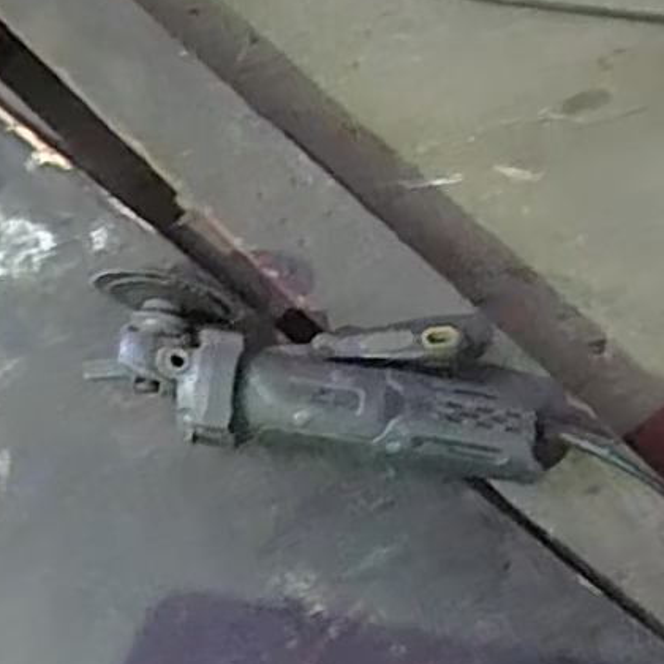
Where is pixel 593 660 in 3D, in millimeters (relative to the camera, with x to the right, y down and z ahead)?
(158, 198, 563)

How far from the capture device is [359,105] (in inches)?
35.48

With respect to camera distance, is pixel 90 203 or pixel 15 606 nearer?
pixel 15 606

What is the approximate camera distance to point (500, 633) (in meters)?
0.57

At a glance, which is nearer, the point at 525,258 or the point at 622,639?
the point at 622,639

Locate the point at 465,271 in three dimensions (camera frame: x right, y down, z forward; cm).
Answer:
(11.6, -5.3, 82.4)

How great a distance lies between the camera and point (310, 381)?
57.2 cm

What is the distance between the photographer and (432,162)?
88.0 centimetres

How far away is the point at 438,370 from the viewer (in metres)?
0.61

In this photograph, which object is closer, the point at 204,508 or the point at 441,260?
the point at 204,508

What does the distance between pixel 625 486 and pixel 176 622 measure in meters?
0.30

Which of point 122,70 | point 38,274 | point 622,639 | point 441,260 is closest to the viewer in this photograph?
point 622,639

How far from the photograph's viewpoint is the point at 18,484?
0.60m

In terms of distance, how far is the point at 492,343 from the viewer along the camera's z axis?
648 mm

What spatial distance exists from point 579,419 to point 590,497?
53 millimetres

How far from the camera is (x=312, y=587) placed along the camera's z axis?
0.58m

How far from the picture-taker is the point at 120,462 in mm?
602

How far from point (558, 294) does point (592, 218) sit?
78 millimetres

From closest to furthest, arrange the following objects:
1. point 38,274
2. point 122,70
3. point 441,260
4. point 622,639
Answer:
1. point 622,639
2. point 38,274
3. point 122,70
4. point 441,260

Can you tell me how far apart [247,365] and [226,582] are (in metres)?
0.14

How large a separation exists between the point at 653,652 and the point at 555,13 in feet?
2.05

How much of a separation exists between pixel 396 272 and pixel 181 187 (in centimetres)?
17.9

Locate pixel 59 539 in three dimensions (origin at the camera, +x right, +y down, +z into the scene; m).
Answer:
(-0.171, 0.130, 0.583)
